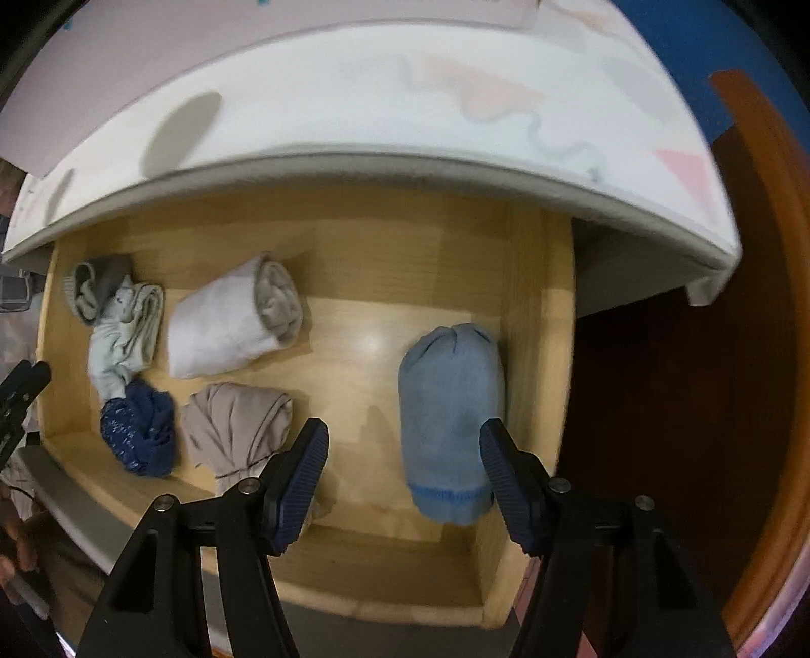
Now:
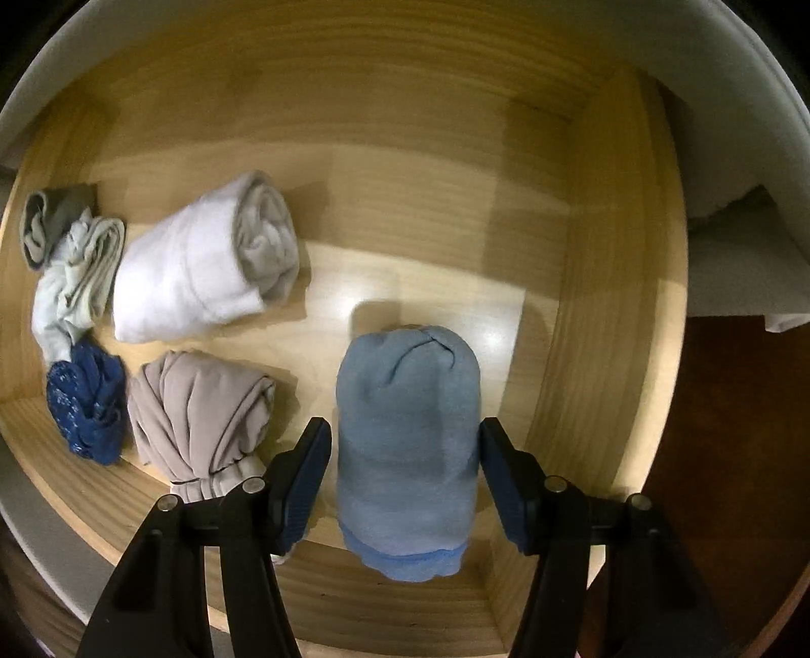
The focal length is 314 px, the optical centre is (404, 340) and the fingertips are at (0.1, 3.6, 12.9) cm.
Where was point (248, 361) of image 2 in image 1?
[271, 386]
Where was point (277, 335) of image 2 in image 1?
[291, 366]
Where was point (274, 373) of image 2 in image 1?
[291, 393]
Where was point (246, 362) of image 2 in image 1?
[270, 387]
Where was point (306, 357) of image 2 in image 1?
[314, 379]
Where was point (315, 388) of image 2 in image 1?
[324, 402]
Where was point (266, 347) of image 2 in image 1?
[284, 375]
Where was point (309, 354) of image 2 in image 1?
[317, 377]
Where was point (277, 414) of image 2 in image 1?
[294, 420]
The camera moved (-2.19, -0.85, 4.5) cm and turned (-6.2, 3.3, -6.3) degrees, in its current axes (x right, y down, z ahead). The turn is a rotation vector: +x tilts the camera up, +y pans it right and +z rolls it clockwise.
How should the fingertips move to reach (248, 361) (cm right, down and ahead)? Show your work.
Same point in image 1: (271, 386)
Lens distortion: too large to triangulate
Depth by eye ≈ 13.6 cm
Right of the camera ≈ -7.4 cm
Down from the camera ≈ 1.0 cm
Offset = (right, down, depth) - fingertips = (-7.4, 1.0, 13.6) - (0.1, 3.6, 12.9) = (-7.5, -2.6, 0.7) cm
Between the fingers? no
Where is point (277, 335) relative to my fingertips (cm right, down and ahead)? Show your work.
Same point in image 1: (291, 366)
Lens distortion: too large to triangulate
Depth by eye ≈ 13.5 cm
Right of the camera ≈ -5.8 cm
Down from the camera ≈ -0.2 cm
Offset = (right, down, depth) - fingertips = (-5.8, -0.2, 13.5) - (0.1, 3.6, 12.9) = (-5.9, -3.8, 0.6) cm
Between the fingers? no
